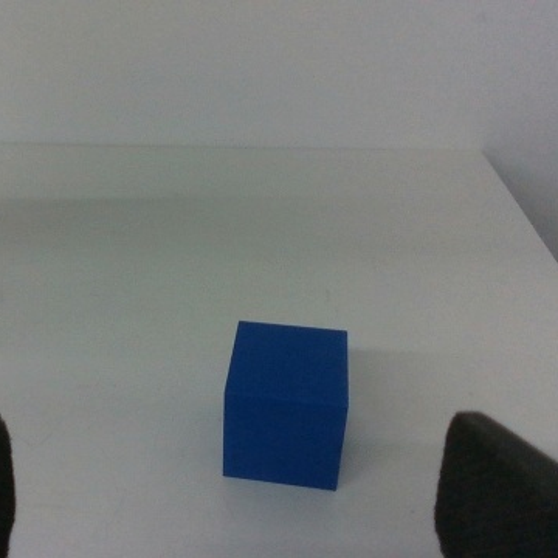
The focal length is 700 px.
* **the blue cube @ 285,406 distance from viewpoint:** 0.28 m
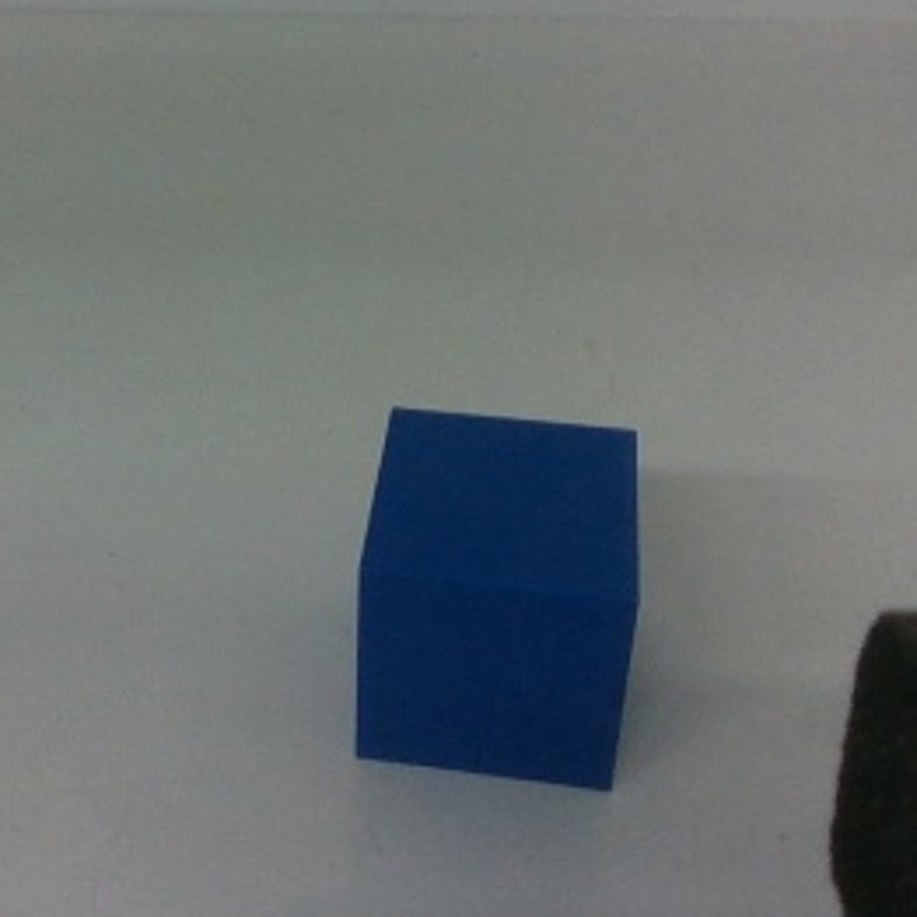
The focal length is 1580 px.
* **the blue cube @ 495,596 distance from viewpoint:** 0.28 m
